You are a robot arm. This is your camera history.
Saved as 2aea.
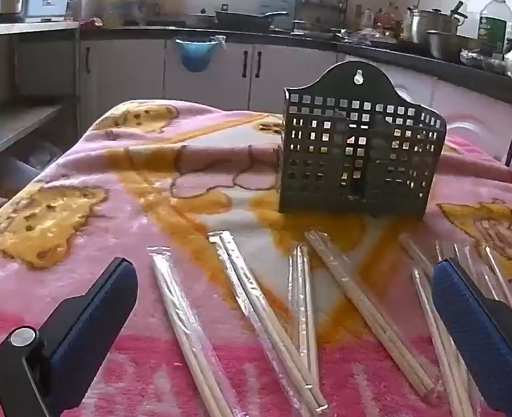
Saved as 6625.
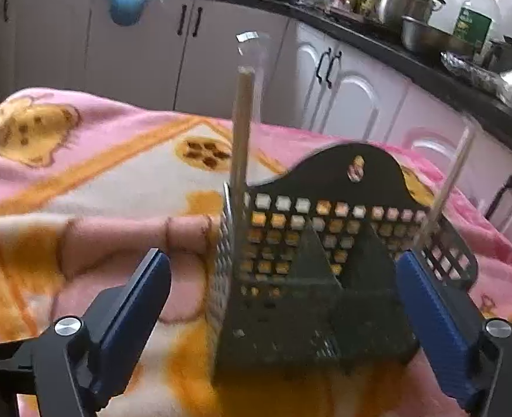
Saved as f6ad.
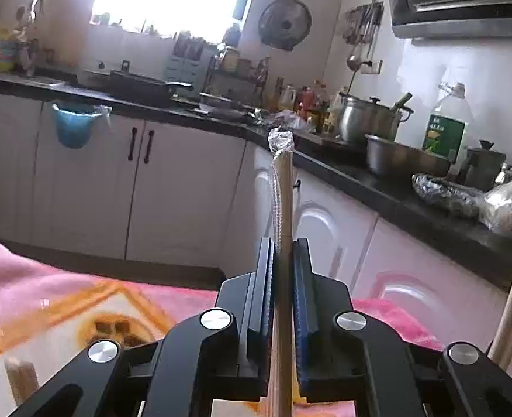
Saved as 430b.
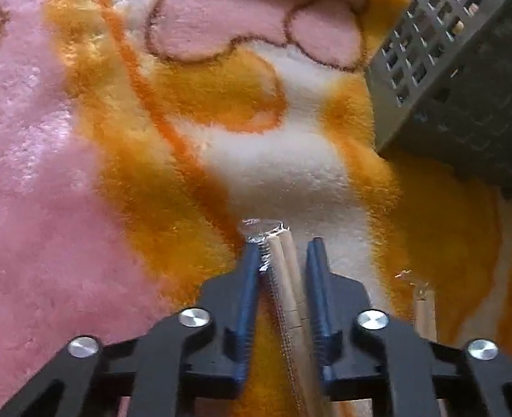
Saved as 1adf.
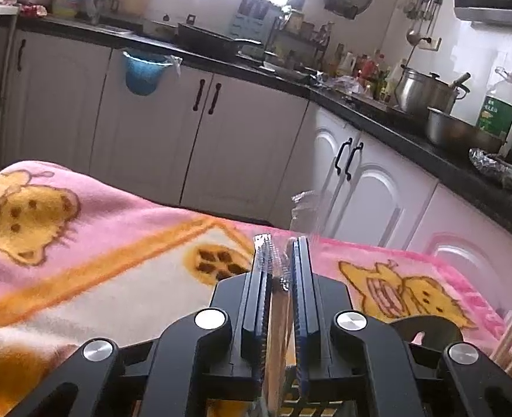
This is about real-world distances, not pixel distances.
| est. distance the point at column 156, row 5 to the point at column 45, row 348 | 1.825 meters |
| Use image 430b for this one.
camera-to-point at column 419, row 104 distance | 0.142 meters |
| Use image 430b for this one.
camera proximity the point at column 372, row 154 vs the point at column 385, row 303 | the point at column 385, row 303 |
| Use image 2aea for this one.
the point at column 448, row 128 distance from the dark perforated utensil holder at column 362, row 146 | 0.636 meters |
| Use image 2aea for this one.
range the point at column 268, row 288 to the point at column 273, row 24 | 1.755 meters |
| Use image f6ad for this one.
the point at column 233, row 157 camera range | 1.437 meters |
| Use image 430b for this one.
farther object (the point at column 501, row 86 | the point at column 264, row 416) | the point at column 501, row 86 |
